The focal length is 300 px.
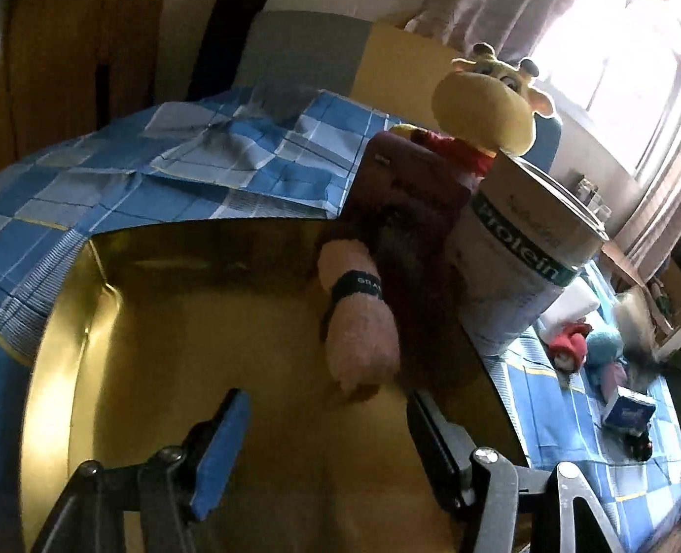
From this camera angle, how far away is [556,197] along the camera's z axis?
0.551 feet

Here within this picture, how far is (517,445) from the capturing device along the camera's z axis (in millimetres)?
137

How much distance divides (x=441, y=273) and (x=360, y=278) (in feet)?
0.309

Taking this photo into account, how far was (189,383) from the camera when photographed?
0.176m

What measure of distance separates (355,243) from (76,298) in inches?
9.10

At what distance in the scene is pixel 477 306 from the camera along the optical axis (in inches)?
9.54

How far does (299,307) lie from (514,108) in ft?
0.885

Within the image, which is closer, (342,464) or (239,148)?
(342,464)

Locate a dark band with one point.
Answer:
(355,284)

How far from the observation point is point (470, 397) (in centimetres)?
18.1

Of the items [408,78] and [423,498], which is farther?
[408,78]

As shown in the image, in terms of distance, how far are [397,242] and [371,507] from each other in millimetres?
224

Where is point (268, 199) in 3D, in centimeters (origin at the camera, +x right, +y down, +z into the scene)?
(-8.6, -9.5, 35.3)

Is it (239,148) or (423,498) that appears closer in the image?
(423,498)

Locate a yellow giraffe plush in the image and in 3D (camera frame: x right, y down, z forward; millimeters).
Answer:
[487, 102], at (131, -159, 215)

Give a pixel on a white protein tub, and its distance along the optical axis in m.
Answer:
(522, 245), 0.199 m

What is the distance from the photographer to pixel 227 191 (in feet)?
1.138

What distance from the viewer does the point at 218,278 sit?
0.246 metres

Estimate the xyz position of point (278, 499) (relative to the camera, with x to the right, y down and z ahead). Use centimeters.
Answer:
(-3.5, 12.8, 13.8)

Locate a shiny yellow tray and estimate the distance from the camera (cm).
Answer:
[172,344], 19.2 cm

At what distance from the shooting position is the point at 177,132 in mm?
490

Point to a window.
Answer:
(626, 58)
